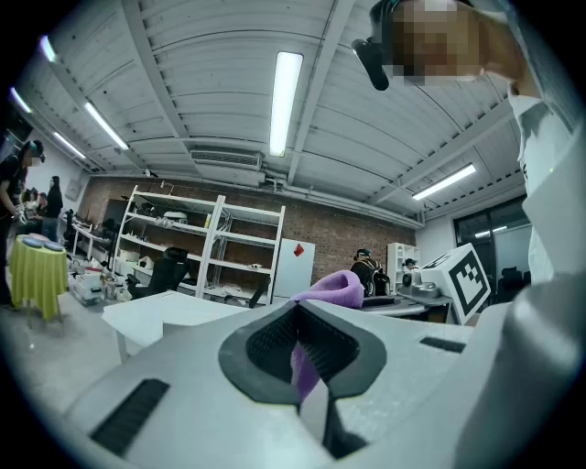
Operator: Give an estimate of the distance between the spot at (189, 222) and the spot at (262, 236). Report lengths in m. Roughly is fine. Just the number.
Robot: 1.6
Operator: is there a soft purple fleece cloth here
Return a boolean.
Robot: True
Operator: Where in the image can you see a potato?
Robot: Can't see any potato.
